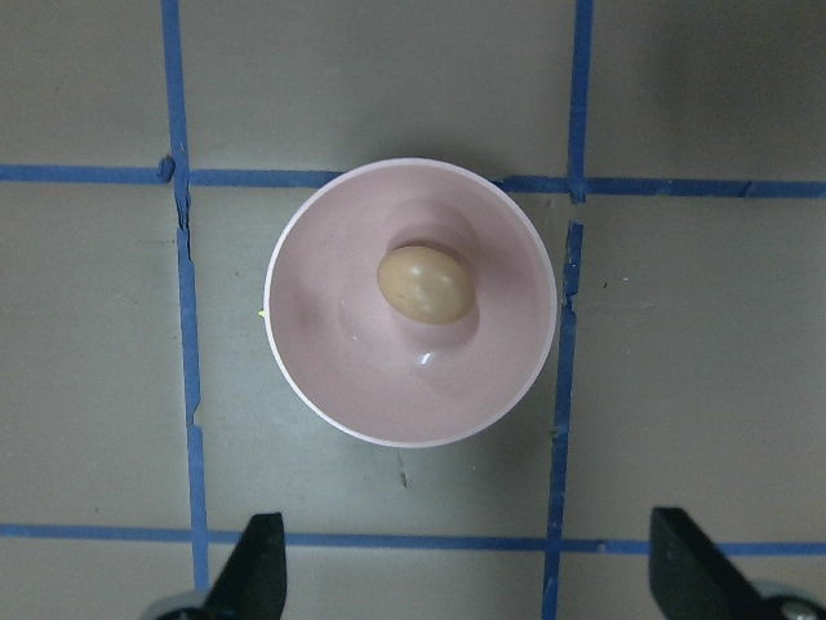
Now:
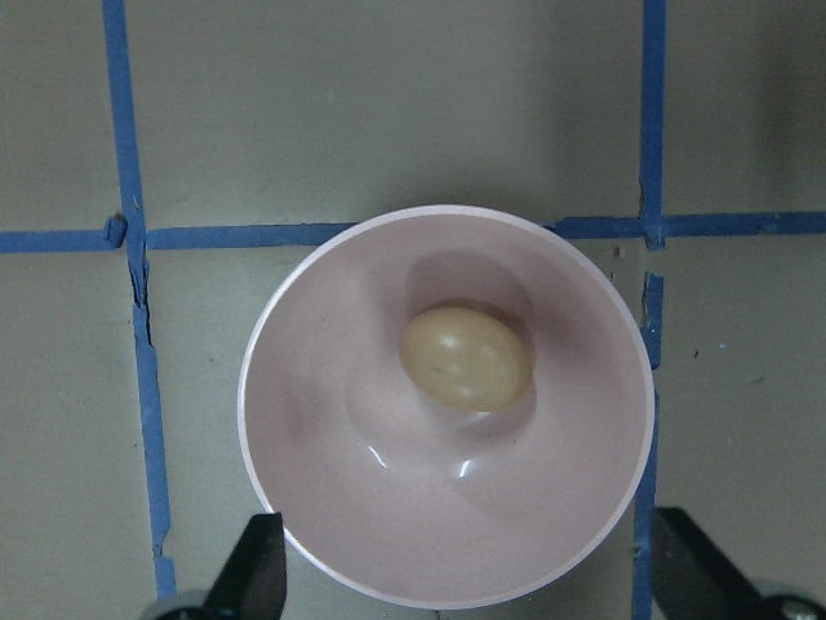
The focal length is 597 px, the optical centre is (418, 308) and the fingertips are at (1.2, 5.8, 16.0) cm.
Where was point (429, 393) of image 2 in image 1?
[399, 308]
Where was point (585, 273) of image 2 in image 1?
[517, 218]
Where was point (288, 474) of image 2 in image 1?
[298, 353]
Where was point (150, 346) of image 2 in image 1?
[189, 261]
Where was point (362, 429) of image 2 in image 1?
[350, 329]
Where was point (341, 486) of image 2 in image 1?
[334, 366]
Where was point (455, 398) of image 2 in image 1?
[418, 313]
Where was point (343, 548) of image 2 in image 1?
[336, 409]
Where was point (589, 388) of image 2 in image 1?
[519, 305]
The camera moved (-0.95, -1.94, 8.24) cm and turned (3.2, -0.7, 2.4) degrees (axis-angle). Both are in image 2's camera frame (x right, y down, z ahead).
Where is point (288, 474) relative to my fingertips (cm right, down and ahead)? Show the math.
Match in image 1: (298, 353)
Lens distortion: small
With the camera's turn undone = (298, 353) rotated by (-3.2, 0.7, -2.4) degrees = (308, 391)
Disparity in y = 391 - 474 = -83 px
Pixels from centre = 391 - 308 = 83 px
Depth = (focal length × move down - pixels from centre × move ahead) / disparity = (597 × (-1.94) - 83 × 8.24) / (-83) = (-1158.18 - 683.92) / (-83) = -1842.1 / (-83) = 22.2 cm
Right of the camera = (x - centre x) × depth / focal length = (288 - 418) × 22.2 / 597 = -4.8 cm
Down from the camera = (y - centre y) × depth / focal length = (474 - 308) × 22.2 / 597 = 6.2 cm
From the fingertips = (right, down, depth) - fingertips = (-4.8, 6.2, 22.2) - (1.2, 5.8, 16.0) = (-6.0, 0.4, 6.2) cm
Would closing now pinch that exact spot? no
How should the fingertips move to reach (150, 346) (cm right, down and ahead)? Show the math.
Match in image 1: (189, 261)
Lens distortion: small
With the camera's turn undone = (189, 261) rotated by (-3.2, 0.7, -2.4) degrees = (197, 304)
Disparity in x = 197 - 150 = 47 px
Pixels from centre = 197 - 418 = -221 px
Depth = (focal length × move right - pixels from centre × move ahead) / disparity = (597 × (-0.95) - (-221) × 8.24) / 47 = (-567.15 - (-1821.04)) / 47 = 1253.89 / 47 = 26.7 cm
Right of the camera = (x - centre x) × depth / focal length = (150 - 418) × 26.7 / 597 = -12.0 cm
Down from the camera = (y - centre y) × depth / focal length = (346 - 308) × 26.7 / 597 = 1.7 cm
From the fingertips = (right, down, depth) - fingertips = (-12.0, 1.7, 26.7) - (1.2, 5.8, 16.0) = (-13.2, -4.1, 10.7) cm
Would closing now pinch that exact spot? no
